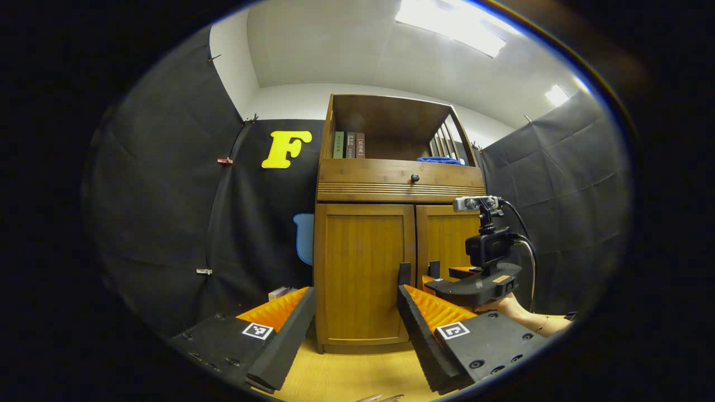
Prompt: What's the range from the camera to the spot at pixel x=214, y=244? Round it.
Response: 70 centimetres.

Prompt: How far is the spot at pixel x=263, y=142 from where the picture was taken? Round it.
Response: Maybe 99 centimetres.

Prompt: Camera distance of the spot at pixel x=277, y=76? Round it.
Response: Looks like 155 centimetres.

Prompt: Distance of the spot at pixel x=273, y=242 from the lens? Round it.
Response: 86 centimetres, roughly.

Prompt: So how far is the spot at pixel x=273, y=242 from the spot at pixel x=263, y=142? Round it.
Response: Straight line: 72 centimetres.

Prompt: Please give distance of the spot at pixel x=277, y=76 from the spot at pixel x=222, y=231. Round it.
Response: That's roughly 217 centimetres.

Prompt: Who's farther from the camera here, the spot at pixel x=222, y=231 or the spot at pixel x=309, y=133?
Response: I'd go with the spot at pixel x=309, y=133.

Prompt: Find the distance between the spot at pixel x=336, y=328 and the spot at pixel x=309, y=133. Round it.
Response: It comes to 119 centimetres.

